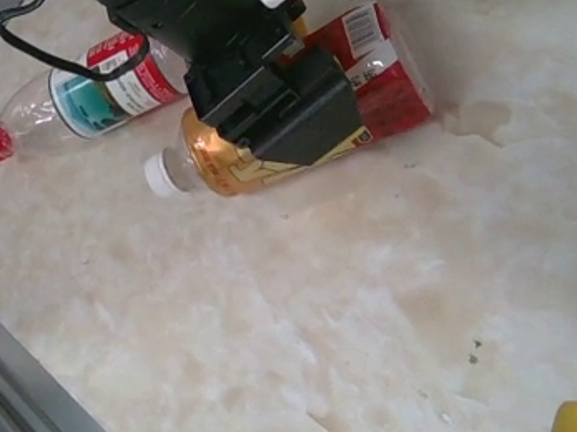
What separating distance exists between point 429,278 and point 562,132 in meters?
0.106

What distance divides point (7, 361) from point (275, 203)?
240 mm

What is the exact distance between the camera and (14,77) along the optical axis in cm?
61.7

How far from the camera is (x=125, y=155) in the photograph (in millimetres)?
504

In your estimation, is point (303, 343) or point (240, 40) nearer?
point (240, 40)

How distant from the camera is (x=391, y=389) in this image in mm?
347

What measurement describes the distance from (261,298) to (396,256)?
0.085 meters

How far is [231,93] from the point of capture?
0.297 m

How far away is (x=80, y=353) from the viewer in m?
0.445

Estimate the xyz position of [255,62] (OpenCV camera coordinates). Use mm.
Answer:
(-15, -70, 294)

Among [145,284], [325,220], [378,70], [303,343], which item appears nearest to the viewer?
[378,70]

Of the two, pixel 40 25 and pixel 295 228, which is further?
pixel 40 25

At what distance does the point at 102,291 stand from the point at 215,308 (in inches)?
3.85

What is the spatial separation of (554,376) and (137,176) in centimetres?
31.0

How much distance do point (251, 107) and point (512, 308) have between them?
6.45 inches

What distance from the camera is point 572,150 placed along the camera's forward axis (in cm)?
35.7

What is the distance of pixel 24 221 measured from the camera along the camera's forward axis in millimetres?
525

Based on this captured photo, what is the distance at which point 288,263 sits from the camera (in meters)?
0.403

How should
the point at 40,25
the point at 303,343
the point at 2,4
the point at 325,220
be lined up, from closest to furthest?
the point at 303,343, the point at 325,220, the point at 40,25, the point at 2,4

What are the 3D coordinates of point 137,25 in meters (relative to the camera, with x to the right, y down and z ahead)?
(-0.068, -0.085, 0.285)

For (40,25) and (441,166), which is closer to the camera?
(441,166)

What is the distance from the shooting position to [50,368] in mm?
451

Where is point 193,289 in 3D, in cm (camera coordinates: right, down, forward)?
(-6.2, 4.8, 42.6)
